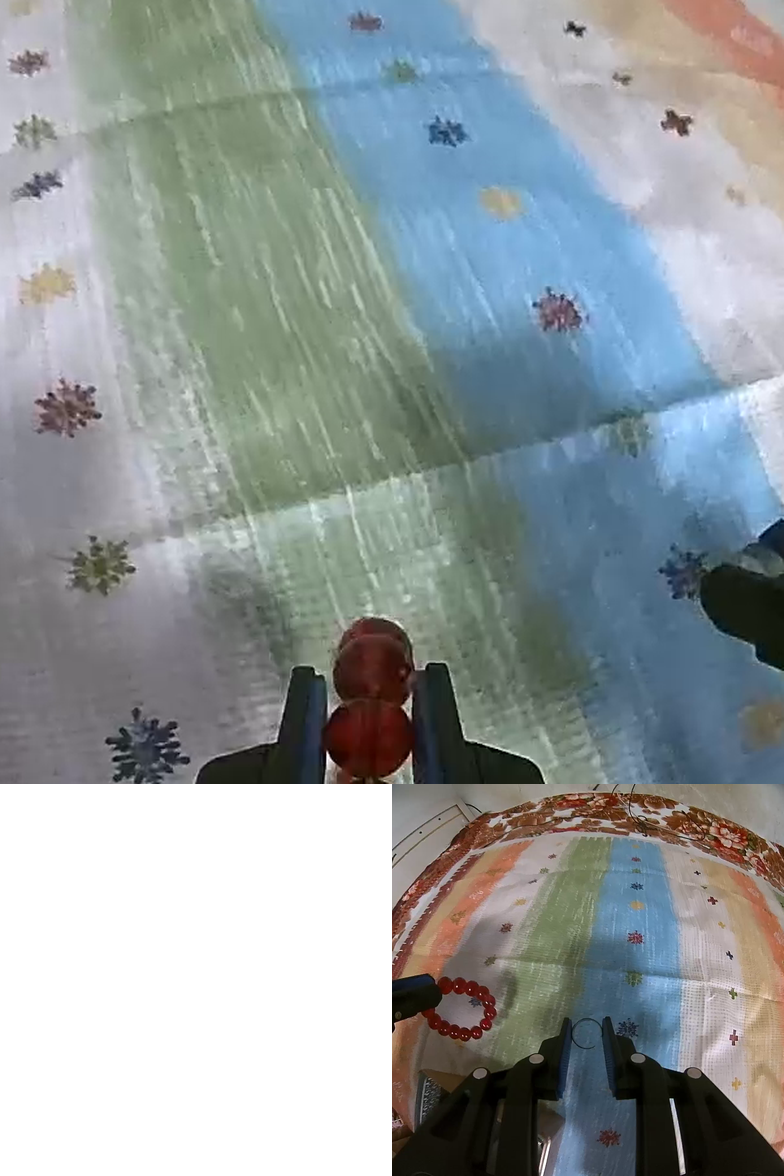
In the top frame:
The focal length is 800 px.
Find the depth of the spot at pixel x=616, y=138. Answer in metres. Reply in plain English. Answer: Looking through the camera, the spot at pixel x=616, y=138 is about 0.404 m away.
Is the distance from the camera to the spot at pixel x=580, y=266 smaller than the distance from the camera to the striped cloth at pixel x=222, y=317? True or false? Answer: False
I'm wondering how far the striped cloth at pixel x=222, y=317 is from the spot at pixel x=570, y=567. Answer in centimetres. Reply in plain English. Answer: Straight-line distance, the spot at pixel x=570, y=567 to the striped cloth at pixel x=222, y=317: 15.2 cm.
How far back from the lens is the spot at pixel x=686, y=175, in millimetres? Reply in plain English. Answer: Looking through the camera, the spot at pixel x=686, y=175 is about 396 mm away.
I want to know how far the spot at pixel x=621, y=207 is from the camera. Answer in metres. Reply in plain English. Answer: From the viewpoint of this photo, the spot at pixel x=621, y=207 is 0.368 m away.
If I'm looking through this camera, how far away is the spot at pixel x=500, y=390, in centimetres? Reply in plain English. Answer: The range from the camera to the spot at pixel x=500, y=390 is 29.3 cm.
